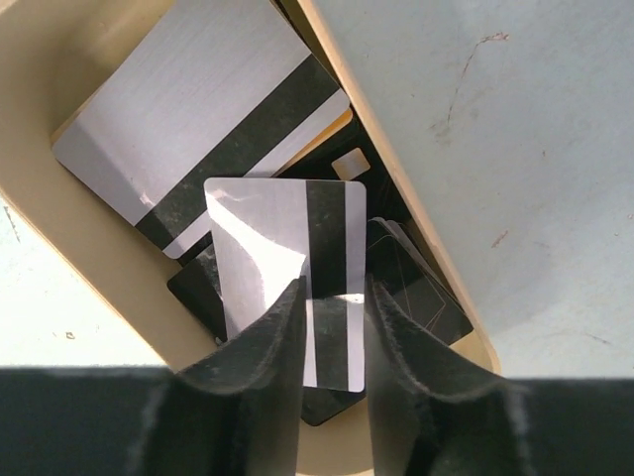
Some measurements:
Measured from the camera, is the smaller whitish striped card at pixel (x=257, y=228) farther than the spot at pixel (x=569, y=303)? No.
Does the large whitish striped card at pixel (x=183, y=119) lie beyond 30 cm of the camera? No.
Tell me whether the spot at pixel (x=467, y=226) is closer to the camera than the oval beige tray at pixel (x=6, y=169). No.
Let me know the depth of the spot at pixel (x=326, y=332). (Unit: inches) 6.0 in.
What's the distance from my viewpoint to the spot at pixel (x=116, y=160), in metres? 0.145 m.
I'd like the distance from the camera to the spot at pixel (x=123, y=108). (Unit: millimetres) 140 mm.
